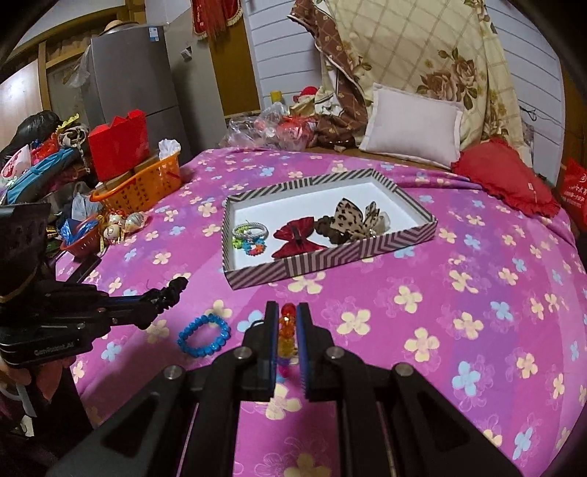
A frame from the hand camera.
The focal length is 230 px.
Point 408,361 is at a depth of 183 mm.
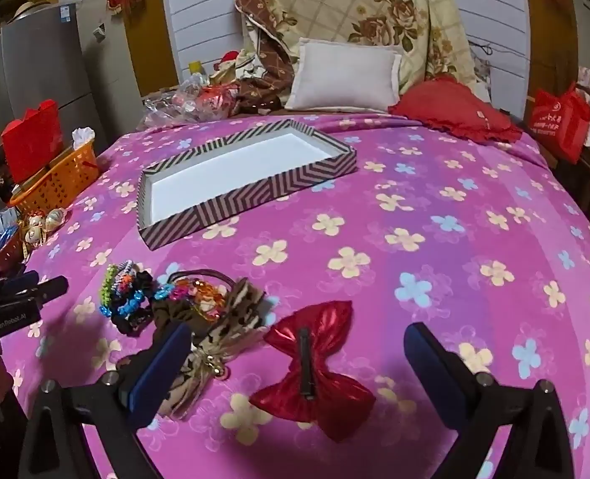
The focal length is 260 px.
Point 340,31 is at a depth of 776 mm.
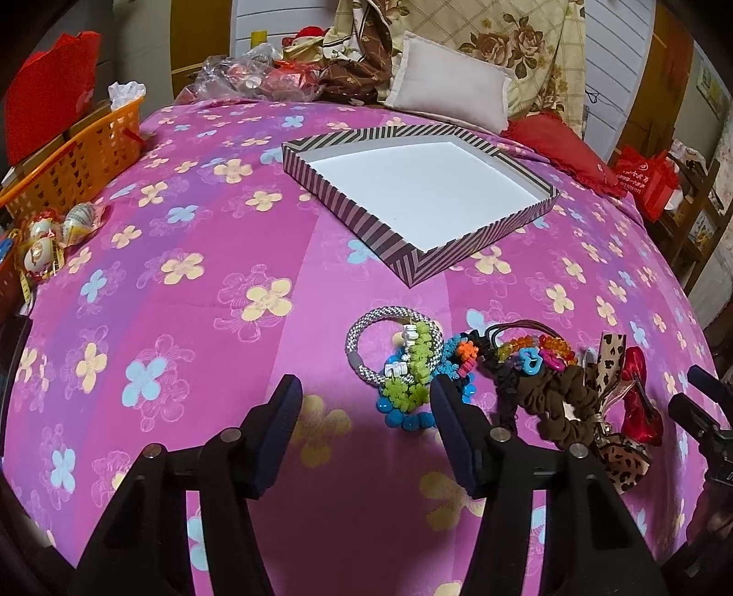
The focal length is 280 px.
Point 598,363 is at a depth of 162 mm.
